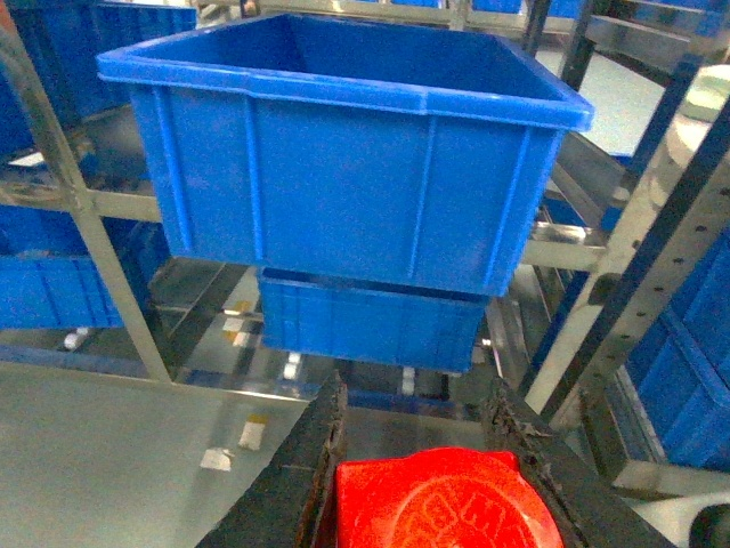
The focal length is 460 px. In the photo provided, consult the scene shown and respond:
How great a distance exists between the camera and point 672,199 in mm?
549

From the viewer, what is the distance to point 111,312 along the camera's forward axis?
908mm

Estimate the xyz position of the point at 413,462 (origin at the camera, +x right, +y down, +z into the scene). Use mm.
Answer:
(7, 29, 73)

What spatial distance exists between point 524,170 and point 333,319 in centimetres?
57.3

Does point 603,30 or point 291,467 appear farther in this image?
point 603,30

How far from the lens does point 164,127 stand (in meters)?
0.340

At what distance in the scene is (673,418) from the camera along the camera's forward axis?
2.250 feet

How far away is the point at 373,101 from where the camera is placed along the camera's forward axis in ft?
1.000

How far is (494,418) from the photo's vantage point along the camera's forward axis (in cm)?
8.7

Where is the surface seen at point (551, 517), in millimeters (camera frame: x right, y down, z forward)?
(26, 34, 66)

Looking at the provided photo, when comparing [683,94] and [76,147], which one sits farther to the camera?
[76,147]

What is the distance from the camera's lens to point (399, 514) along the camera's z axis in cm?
6.5

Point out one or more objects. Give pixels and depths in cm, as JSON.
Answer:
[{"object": "large blue bin", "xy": [343, 160], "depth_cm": 34.5}, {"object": "red block", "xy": [438, 502], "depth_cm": 6.5}]

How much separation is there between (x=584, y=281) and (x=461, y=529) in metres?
0.584

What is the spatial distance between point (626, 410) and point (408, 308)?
405mm

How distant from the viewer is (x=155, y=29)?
93.3cm

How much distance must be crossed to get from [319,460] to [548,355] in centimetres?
68.5

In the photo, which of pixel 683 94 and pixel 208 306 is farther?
pixel 208 306
